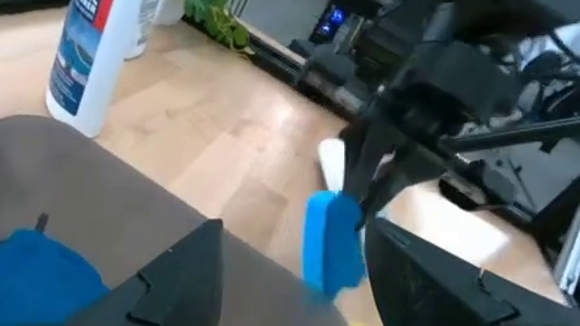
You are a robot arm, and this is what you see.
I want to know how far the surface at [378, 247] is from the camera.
Approximately 100mm.
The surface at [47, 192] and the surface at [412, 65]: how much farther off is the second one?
Approximately 84mm.
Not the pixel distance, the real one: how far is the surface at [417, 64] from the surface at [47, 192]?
Approximately 247mm.
